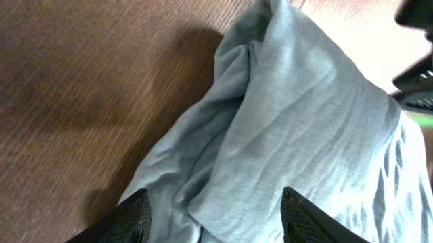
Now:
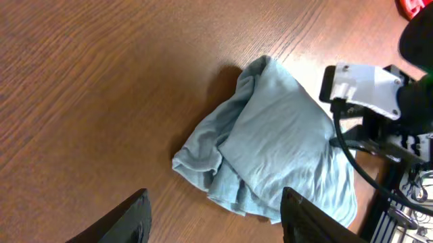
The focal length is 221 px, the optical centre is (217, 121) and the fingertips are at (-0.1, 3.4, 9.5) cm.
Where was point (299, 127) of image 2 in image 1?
[350, 140]
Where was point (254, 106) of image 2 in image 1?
[258, 109]
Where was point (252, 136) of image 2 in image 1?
[257, 178]
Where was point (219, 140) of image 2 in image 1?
[189, 190]
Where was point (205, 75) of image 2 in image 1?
[145, 54]
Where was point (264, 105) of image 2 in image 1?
[279, 106]
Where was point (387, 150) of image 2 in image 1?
out of view
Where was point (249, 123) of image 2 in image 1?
[250, 149]
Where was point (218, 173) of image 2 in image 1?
out of view
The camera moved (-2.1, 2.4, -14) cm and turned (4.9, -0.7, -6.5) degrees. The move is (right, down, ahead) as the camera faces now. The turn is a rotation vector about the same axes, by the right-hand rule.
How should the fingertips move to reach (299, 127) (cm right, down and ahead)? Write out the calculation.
In image 1: (350, 140)
Lens distortion: small
Corrected for the turn = (350, 140) rotated by (-4.9, 0.7, 6.5) degrees = (351, 175)
Disparity in x = 351 - 299 = 52 px
Pixels from centre = 351 - 217 = 134 px
Depth = (focal length * move right - pixels from centre * move ahead) / disparity = (221 * (-2.1) - 134 * (-14)) / 52 = (-464.1 - (-1876)) / 52 = 1411.9 / 52 = 27.2 cm
Right of the camera = (x - centre x) * depth / focal length = (299 - 217) * 27.2 / 221 = 10.1 cm
Down from the camera = (y - centre y) * depth / focal length = (127 - 121) * 27.2 / 221 = 0.7 cm
From the fingertips = (right, down, depth) - fingertips = (10.1, 0.7, 27.2) - (-0.1, 3.4, 9.5) = (10.2, -2.7, 17.7) cm
Between the fingers? no
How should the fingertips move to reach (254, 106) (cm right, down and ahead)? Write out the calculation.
In image 1: (258, 109)
Lens distortion: small
Corrected for the turn = (258, 109) rotated by (-4.9, 0.7, 6.5) degrees = (261, 133)
Disparity in y = 133 - 106 = 27 px
Pixels from centre = 133 - 121 = 12 px
Depth = (focal length * move down - pixels from centre * move ahead) / disparity = (221 * 2.4 - 12 * (-14)) / 27 = (530.4 - (-168)) / 27 = 698.4 / 27 = 25.9 cm
Right of the camera = (x - centre x) * depth / focal length = (254 - 217) * 25.9 / 221 = 4.3 cm
Down from the camera = (y - centre y) * depth / focal length = (106 - 121) * 25.9 / 221 = -1.8 cm
From the fingertips = (right, down, depth) - fingertips = (4.3, -1.8, 25.9) - (-0.1, 3.4, 9.5) = (4.4, -5.2, 16.4) cm
Between the fingers? no
